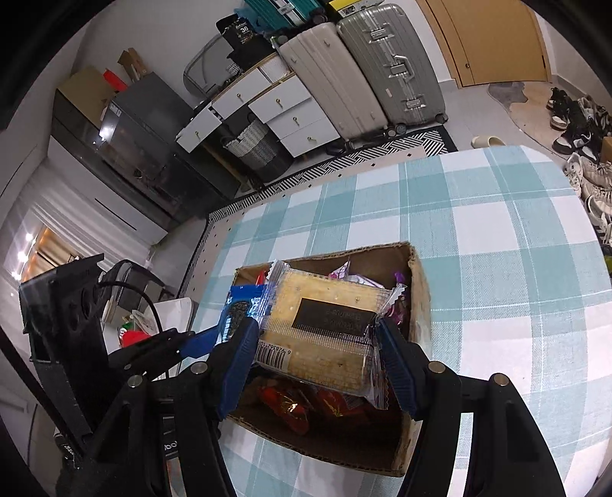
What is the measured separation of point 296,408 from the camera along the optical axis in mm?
171

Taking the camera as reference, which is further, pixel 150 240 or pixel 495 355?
pixel 150 240

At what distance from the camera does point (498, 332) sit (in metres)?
0.169

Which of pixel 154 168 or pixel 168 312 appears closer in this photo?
pixel 168 312

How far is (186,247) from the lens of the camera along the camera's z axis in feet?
6.803

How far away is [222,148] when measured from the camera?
1.536 metres

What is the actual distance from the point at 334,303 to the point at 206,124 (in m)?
1.592

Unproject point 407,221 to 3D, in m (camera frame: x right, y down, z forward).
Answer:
(0.119, -0.057, 0.293)

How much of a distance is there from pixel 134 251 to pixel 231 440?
137.91 inches

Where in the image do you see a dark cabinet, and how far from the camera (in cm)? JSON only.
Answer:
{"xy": [145, 152], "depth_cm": 140.2}

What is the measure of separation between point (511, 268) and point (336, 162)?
1.291 meters

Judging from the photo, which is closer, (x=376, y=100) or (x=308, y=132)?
(x=376, y=100)

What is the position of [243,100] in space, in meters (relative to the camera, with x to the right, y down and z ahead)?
(-0.435, -0.962, 1.081)

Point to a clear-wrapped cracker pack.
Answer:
(325, 325)

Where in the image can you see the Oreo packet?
[239,310]

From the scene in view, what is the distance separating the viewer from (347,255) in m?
0.186

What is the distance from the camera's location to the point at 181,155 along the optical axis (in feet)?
4.733

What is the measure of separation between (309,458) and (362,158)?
1.326 metres

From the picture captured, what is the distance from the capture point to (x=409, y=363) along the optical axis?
0.079 m

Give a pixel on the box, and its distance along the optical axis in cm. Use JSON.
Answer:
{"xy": [419, 301], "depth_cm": 13.6}

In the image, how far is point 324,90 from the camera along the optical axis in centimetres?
100.2
